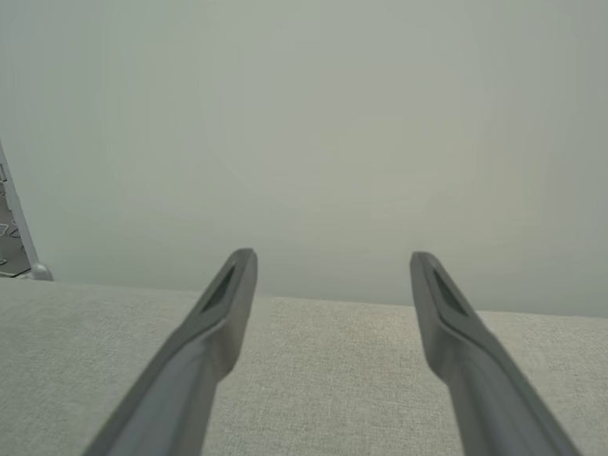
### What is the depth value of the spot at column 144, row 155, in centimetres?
Estimated at 66.5 centimetres.

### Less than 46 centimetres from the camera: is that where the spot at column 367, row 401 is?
Yes

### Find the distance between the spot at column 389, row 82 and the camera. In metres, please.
I'd say 0.526 metres.

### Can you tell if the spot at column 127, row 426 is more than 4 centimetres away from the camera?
Yes

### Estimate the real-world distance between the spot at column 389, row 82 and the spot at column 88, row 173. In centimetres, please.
The distance is about 55.0 centimetres.

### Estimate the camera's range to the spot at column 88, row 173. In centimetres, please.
It's roughly 71.1 centimetres from the lens.

